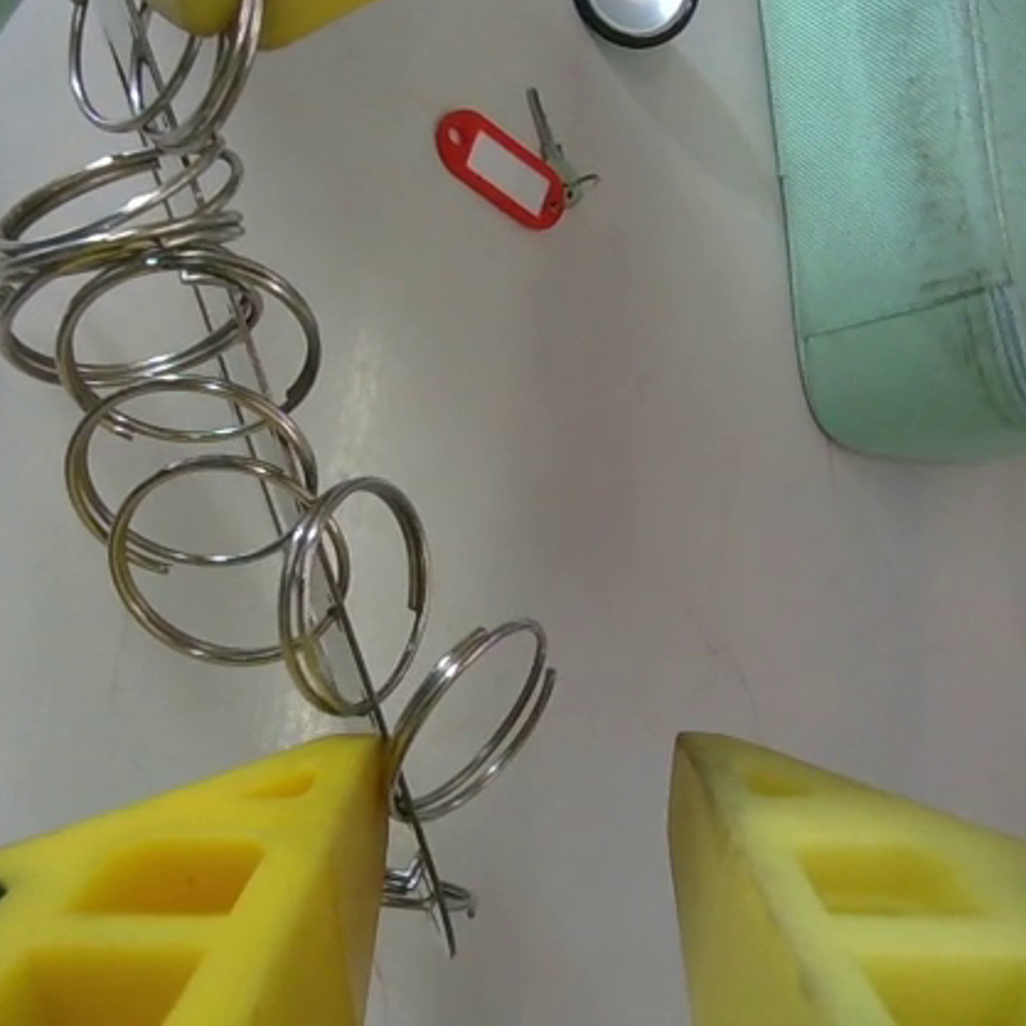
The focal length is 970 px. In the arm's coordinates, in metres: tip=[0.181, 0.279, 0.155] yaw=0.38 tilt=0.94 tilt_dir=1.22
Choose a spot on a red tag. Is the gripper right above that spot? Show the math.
Red tag: at (490, 163)
Where the gripper would land: (59, 689)
Gap right in the picture ≈ 0.110 m
Gap up in the picture ≈ 0.150 m
Picture right, in the arm's axes = (cos(yaw), sin(yaw)) = (cos(0.38), sin(0.38)) = (0.929, 0.371)
Picture up, in the arm's axes = (-sin(yaw), cos(yaw)) = (-0.371, 0.929)
Move = gap right × picture right + gap up × picture up = 0.110 × (0.929, 0.371) + 0.150 × (-0.371, 0.929) = (0.047, 0.180) m
Goal = tip + move = (0.181, 0.279) + (0.047, 0.180) = (0.228, 0.459) m
Distance to move = √(0.047² + 0.180²) = 0.186 m
Lined up (within 0.02 m)? 0.186 ≥ 0.02, so no
